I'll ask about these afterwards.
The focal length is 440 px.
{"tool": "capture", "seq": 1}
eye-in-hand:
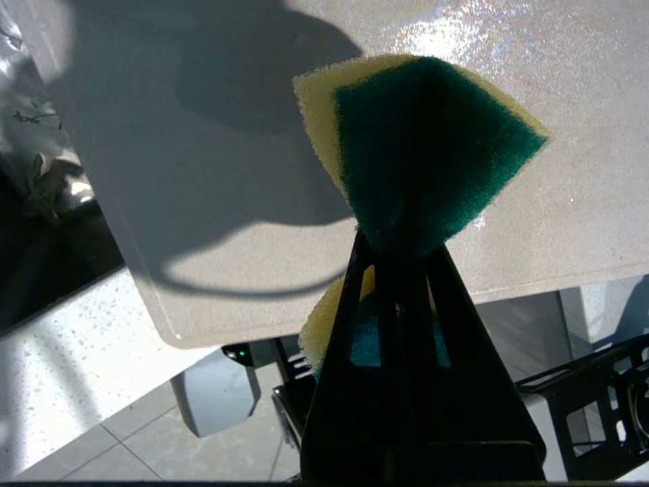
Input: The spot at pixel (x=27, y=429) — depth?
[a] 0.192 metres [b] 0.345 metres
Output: [b]
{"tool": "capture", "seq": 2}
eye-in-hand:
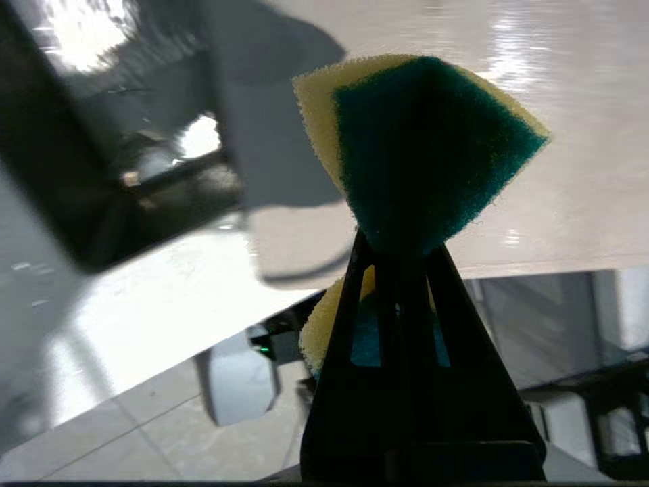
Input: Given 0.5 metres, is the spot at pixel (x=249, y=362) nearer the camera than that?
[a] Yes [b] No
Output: [b]
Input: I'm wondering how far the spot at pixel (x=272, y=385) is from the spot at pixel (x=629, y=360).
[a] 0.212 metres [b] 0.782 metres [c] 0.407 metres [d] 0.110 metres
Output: [b]
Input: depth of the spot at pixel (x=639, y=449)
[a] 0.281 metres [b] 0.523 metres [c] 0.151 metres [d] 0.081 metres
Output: [b]
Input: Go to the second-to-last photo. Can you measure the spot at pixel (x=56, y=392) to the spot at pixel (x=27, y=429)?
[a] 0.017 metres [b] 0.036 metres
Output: [b]
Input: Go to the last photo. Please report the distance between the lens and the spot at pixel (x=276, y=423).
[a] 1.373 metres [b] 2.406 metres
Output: [a]
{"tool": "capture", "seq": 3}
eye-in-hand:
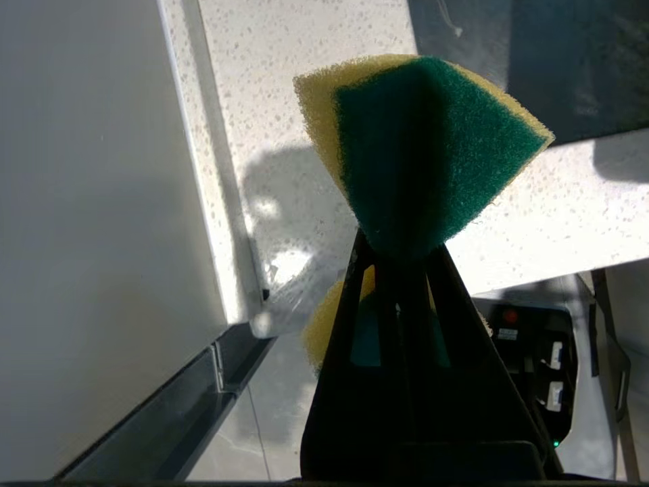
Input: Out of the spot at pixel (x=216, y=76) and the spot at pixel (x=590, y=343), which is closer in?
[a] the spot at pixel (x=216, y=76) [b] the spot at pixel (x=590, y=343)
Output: [a]
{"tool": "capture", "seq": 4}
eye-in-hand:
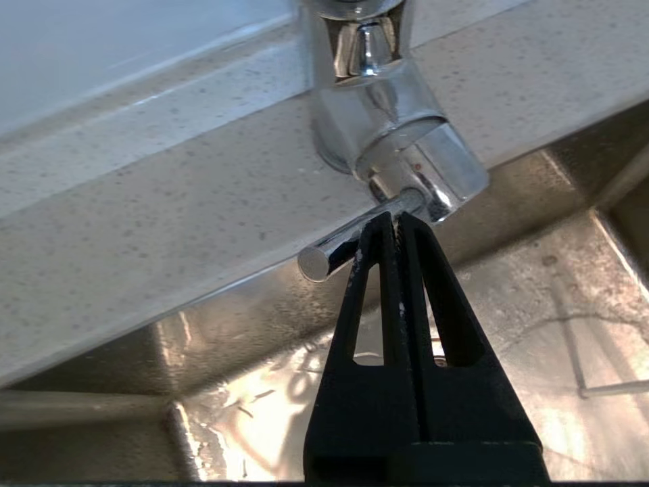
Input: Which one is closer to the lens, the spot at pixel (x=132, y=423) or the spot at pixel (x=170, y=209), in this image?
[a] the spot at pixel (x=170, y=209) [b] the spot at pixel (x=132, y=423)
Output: [a]
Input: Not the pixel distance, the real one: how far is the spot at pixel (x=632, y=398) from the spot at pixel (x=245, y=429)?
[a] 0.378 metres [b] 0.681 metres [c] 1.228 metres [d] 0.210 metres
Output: [a]
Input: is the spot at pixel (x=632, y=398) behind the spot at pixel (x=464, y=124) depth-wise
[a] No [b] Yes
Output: [b]
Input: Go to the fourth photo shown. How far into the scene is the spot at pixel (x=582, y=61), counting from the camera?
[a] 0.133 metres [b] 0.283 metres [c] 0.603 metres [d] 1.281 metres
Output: [b]
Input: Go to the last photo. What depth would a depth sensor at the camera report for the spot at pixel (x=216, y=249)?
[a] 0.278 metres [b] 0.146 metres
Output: [a]
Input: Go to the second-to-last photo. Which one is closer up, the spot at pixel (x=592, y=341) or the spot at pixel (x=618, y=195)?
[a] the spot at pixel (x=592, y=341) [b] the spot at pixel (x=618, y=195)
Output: [b]
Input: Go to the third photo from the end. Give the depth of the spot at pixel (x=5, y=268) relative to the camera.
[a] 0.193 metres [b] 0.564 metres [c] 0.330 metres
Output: [c]
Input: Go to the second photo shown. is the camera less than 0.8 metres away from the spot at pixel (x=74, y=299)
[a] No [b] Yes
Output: [b]
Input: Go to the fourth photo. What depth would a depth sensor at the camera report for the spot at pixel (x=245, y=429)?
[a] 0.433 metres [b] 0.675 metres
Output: [a]
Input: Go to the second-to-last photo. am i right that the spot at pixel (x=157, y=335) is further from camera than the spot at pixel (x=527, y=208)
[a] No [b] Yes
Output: [a]
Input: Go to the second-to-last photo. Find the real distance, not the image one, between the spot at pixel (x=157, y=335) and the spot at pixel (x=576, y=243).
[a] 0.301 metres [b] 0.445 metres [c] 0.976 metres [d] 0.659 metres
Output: [a]
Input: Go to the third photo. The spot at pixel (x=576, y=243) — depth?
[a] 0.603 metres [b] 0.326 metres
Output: [b]
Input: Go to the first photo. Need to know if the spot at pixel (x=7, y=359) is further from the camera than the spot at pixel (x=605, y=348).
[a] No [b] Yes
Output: [a]
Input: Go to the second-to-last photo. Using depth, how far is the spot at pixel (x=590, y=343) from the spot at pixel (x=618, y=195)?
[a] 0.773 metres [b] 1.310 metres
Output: [a]
